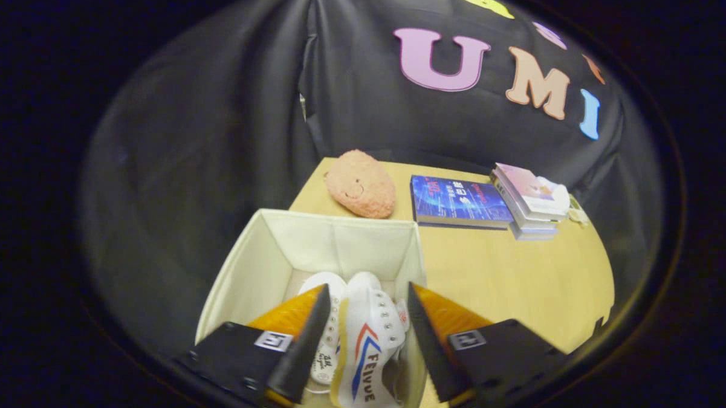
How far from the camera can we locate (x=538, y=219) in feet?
1.159

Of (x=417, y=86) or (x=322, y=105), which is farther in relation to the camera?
(x=322, y=105)

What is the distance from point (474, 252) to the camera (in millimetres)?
370

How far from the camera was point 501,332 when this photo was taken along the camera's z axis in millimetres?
53

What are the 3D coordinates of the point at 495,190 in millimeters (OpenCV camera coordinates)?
(386, -52, 489)

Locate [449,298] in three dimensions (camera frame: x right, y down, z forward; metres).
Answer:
(0.151, 0.189, 0.288)

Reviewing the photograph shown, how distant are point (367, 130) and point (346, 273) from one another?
60.7cm

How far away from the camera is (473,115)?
1.900ft

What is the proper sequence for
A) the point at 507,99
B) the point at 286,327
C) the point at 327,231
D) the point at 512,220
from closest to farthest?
the point at 286,327, the point at 327,231, the point at 512,220, the point at 507,99

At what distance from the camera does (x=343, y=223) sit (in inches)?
8.52

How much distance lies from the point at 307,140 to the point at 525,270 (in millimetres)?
841

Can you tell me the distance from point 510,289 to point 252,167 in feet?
2.606

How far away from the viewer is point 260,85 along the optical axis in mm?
459

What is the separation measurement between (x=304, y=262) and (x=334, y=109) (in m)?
0.632

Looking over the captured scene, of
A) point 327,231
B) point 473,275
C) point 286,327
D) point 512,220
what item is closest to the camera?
point 286,327

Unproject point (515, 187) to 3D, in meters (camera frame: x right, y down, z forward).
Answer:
(0.405, -0.056, 0.417)

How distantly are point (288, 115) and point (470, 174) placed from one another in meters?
0.680

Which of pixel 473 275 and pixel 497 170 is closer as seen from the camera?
pixel 473 275

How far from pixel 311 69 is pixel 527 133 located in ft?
2.889

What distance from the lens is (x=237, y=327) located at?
6.3 cm

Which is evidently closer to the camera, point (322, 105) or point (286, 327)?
point (286, 327)

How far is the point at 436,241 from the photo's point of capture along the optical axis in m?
0.398

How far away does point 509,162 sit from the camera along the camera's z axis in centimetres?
66.0
